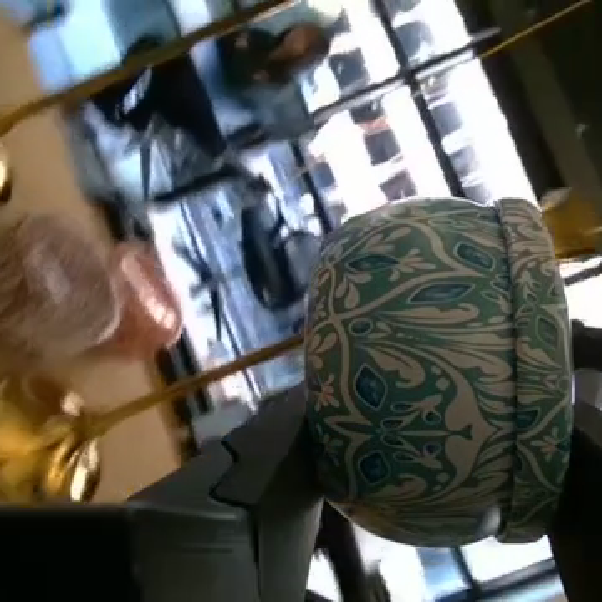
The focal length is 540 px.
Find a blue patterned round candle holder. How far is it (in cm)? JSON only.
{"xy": [440, 358], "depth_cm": 7.7}
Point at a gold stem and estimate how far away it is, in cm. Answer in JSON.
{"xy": [79, 92], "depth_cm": 23.9}
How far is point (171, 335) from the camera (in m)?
0.302
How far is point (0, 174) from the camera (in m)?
0.257
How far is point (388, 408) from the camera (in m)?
0.078
